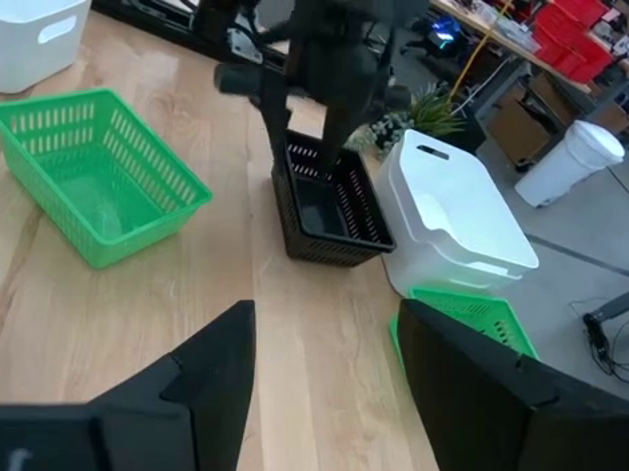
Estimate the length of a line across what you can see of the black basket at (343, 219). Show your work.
True size: about 16.0 cm
Edge pixels: (296, 132), (348, 265)
Size in the image = sqrt((348 - 296)^2 + (265 - 132)^2) = 143 px
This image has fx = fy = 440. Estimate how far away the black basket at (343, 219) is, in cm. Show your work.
Depth = focal length * true size / size in the image = 440 * 16.0 / 143 = 49.2 cm
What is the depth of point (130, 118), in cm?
38.2
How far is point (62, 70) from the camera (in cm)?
45.5
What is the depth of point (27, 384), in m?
0.266
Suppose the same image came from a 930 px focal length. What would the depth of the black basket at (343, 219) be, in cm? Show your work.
Depth = focal length * true size / size in the image = 930 * 16.0 / 143 = 104.1 cm
